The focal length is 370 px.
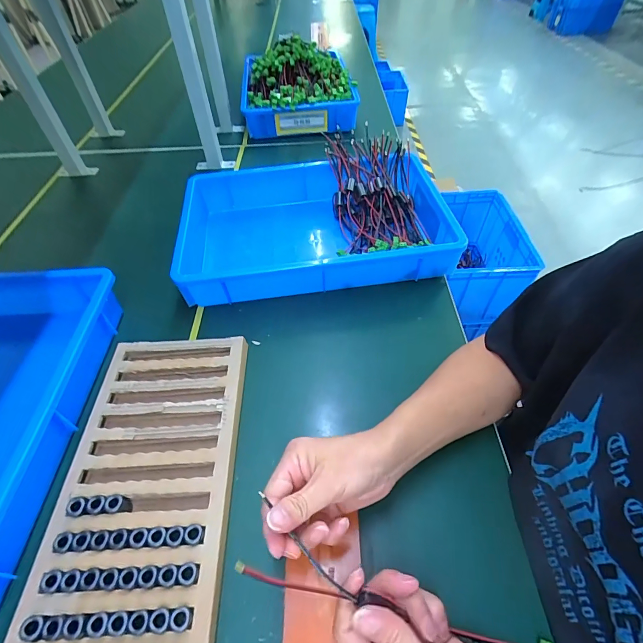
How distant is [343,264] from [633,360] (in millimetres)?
346

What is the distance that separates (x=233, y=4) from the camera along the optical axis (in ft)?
4.623

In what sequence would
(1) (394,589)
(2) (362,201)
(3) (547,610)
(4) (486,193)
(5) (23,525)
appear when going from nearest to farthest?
(1) (394,589), (3) (547,610), (5) (23,525), (2) (362,201), (4) (486,193)

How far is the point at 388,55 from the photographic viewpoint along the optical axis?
1.977 m

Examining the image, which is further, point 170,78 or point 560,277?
point 170,78

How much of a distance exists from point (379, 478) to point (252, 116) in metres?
0.786

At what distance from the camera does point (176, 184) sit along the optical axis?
81.5 cm

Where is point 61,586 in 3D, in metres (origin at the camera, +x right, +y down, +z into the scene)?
(-0.235, 0.239, 0.332)

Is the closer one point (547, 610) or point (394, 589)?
point (394, 589)

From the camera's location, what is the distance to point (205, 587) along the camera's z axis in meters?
0.335

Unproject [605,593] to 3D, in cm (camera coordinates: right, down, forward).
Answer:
(20.7, 19.8, 26.8)

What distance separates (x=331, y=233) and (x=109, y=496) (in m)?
0.526

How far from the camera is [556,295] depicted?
0.361 meters

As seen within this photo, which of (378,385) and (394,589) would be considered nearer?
(394,589)

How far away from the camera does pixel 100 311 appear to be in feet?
1.657

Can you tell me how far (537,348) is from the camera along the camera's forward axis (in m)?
0.374

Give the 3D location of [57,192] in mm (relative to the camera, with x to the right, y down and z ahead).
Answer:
(-565, -276, 789)

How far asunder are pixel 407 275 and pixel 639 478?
39.4cm

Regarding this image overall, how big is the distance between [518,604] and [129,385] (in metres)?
0.478

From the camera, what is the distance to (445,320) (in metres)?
0.555

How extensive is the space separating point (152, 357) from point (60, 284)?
18.3 cm

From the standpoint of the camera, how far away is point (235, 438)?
0.429m

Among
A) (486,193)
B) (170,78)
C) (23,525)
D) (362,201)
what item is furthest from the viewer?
(486,193)
